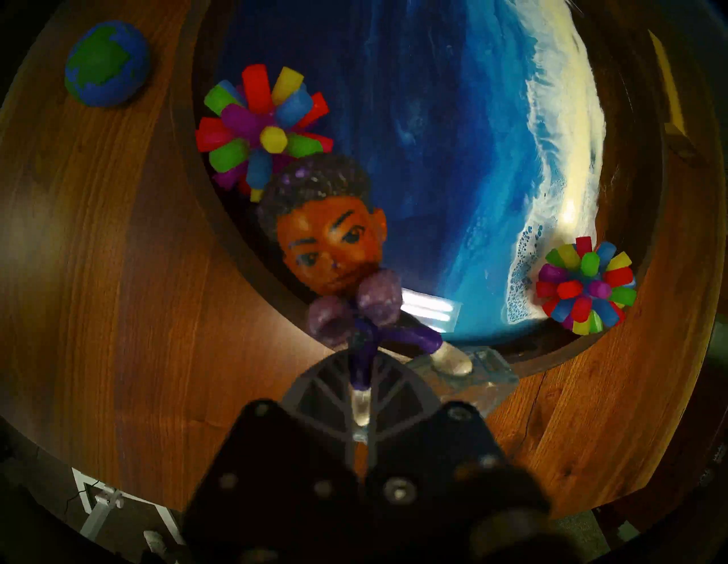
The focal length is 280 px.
Input: Please report the distance between the lens and the purple doll near (334, 244). Use mm. Roughly is fine. Answer in JSON.
Output: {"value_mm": 107}
Input: Which is at a greater distance from the camera, the spot at (406, 209) or the spot at (446, 423)? Answer in JSON.
Output: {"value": "spot at (406, 209)"}
Input: What's the as-the-crow-flies distance from the spot at (446, 423) to the purple doll near (334, 244) in mm? Roughly is fine. Answer in JSON.
Output: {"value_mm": 72}
